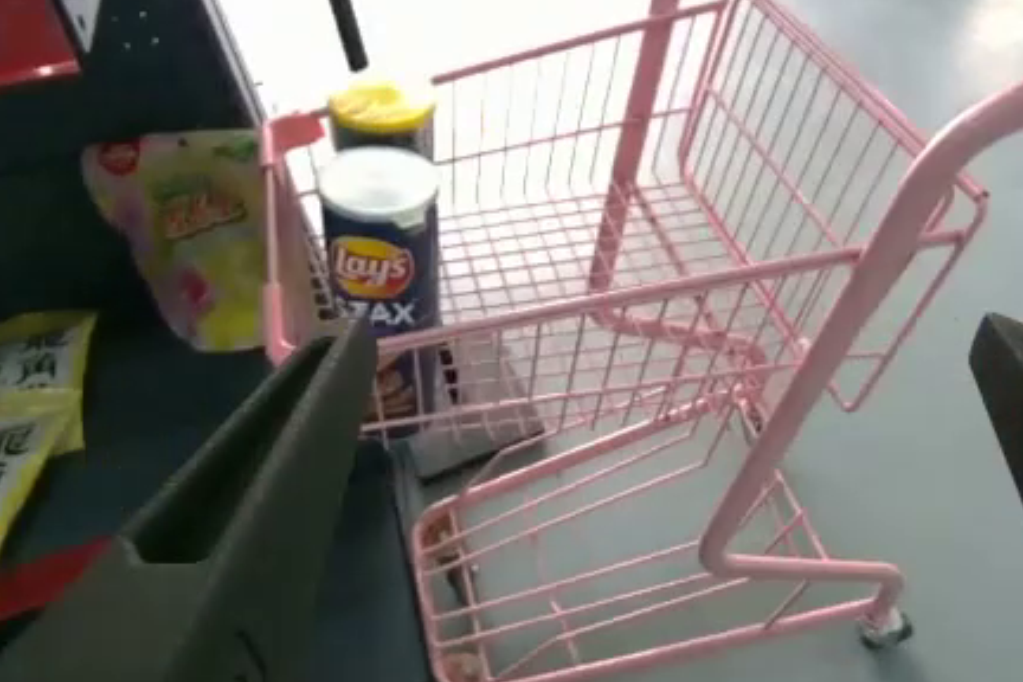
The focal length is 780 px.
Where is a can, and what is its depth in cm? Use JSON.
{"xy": [384, 105], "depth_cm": 49.8}
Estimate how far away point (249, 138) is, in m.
0.695
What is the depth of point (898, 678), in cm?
108.4
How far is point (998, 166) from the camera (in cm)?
183.3
